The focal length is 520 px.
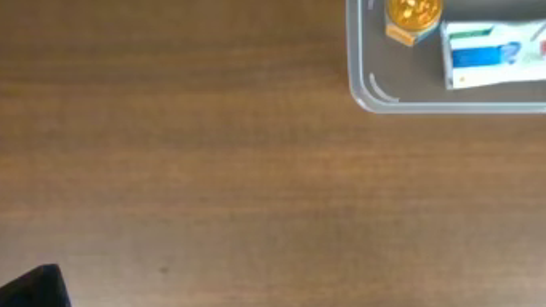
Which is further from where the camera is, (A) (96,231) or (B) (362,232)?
(A) (96,231)

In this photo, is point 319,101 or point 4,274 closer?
point 319,101

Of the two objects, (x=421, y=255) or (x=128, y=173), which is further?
(x=128, y=173)

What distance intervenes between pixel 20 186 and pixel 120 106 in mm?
106

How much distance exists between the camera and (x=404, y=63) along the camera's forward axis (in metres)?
0.412

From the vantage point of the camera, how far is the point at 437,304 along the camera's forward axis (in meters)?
0.409

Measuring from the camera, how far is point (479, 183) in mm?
403

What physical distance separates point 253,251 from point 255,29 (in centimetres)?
18.2

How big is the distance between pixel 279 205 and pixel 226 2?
0.574 ft

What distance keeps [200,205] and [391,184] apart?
0.507ft

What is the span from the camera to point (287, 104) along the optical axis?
1.399 feet

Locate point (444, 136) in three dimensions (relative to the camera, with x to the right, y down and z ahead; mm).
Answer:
(138, -13, 407)

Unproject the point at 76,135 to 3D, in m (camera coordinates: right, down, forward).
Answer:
(-0.161, -0.016, 0.449)

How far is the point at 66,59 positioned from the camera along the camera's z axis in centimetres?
45.2

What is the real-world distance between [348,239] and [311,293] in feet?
0.170

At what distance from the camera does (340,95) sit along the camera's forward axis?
1.380ft

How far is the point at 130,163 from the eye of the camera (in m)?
0.443

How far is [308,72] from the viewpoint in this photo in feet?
1.397

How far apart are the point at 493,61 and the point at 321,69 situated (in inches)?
5.39

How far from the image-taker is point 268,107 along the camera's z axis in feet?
1.406

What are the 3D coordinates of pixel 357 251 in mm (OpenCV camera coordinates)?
(68, 78, 417)
